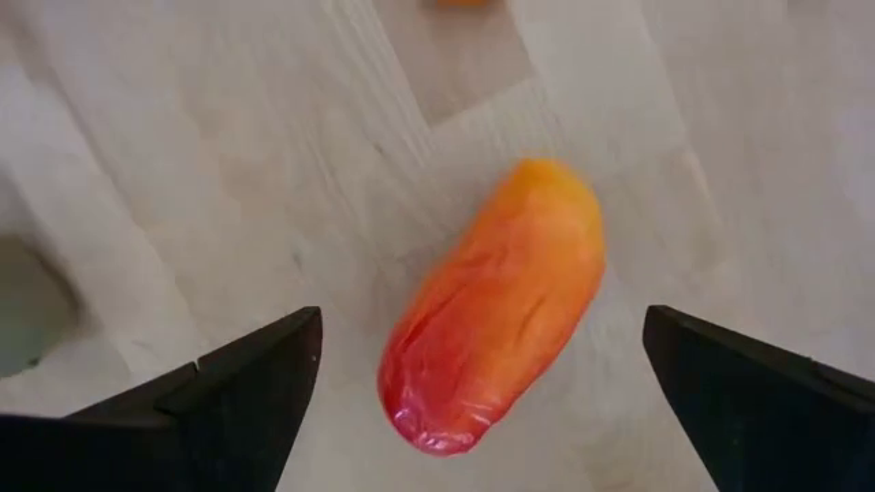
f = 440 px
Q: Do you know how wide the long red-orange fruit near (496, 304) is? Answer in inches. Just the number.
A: 2.0
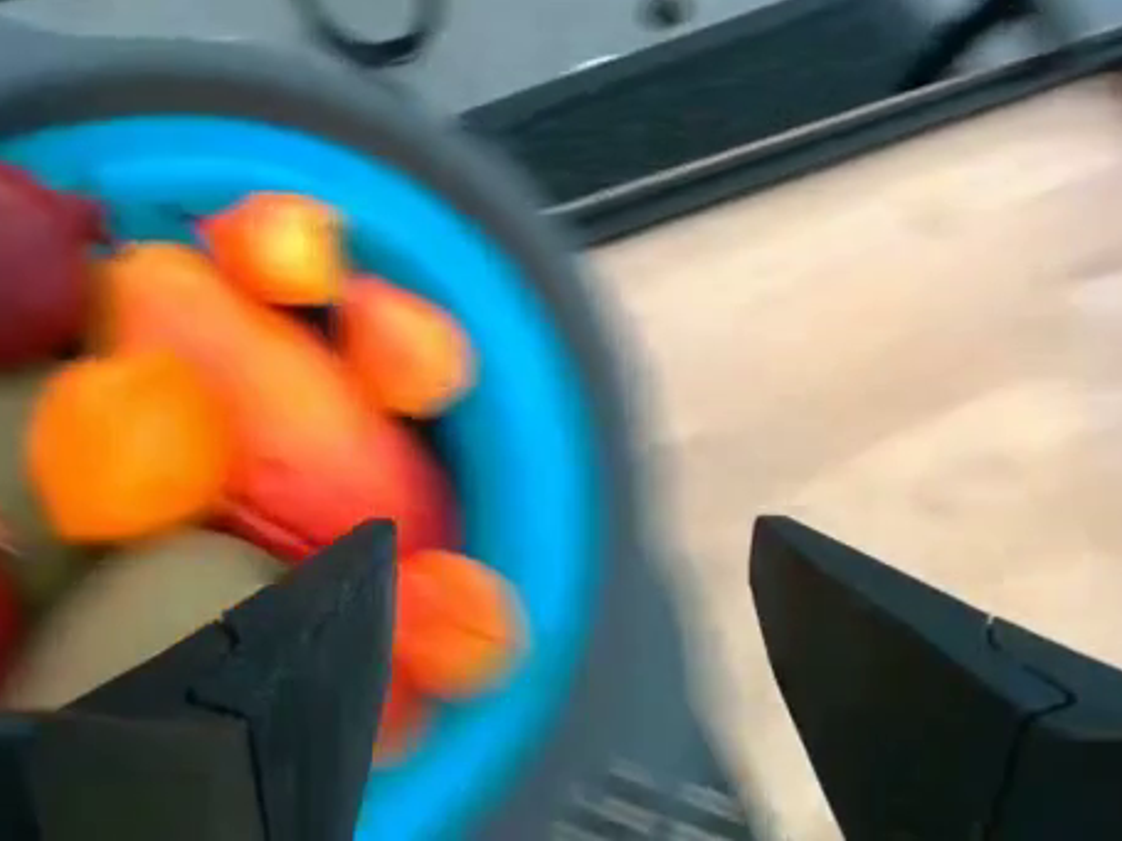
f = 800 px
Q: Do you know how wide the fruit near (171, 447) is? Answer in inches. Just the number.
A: 1.5
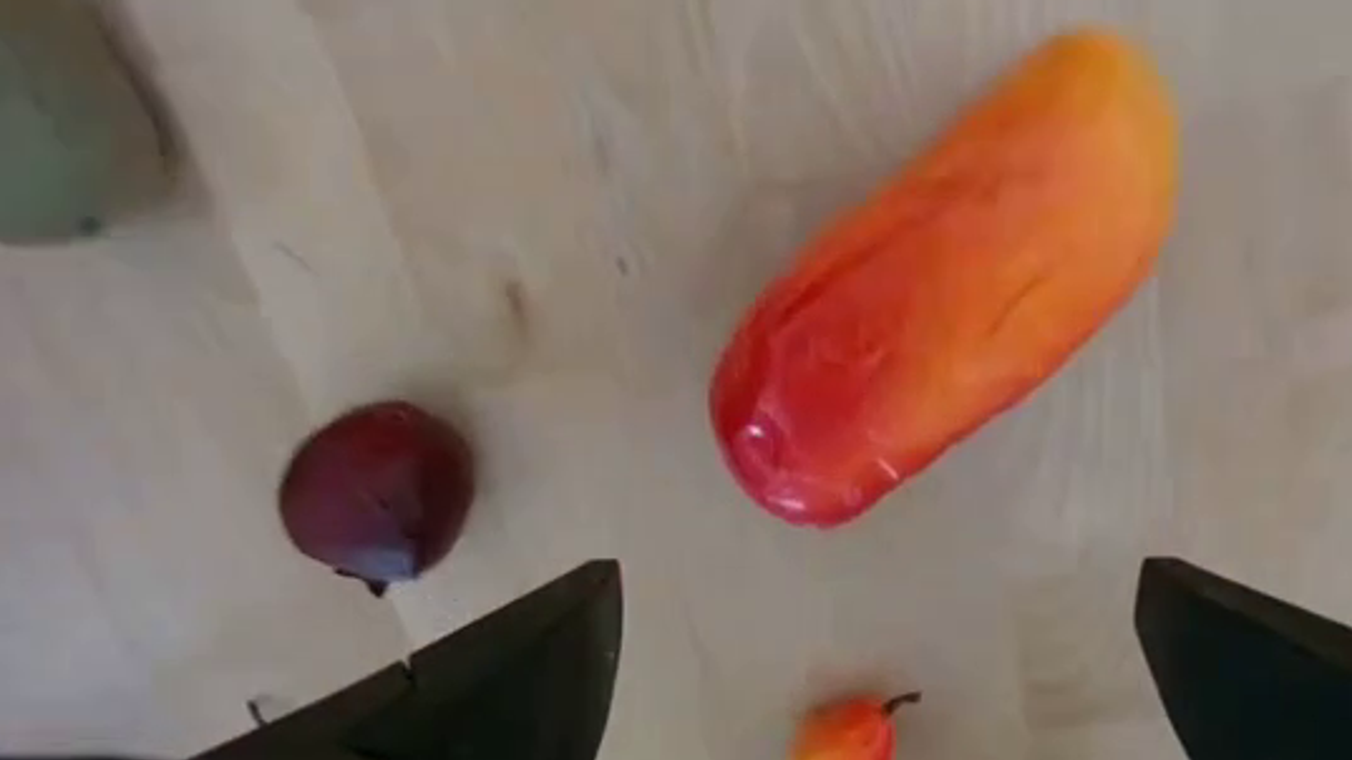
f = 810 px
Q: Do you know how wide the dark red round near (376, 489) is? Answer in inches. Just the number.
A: 1.8
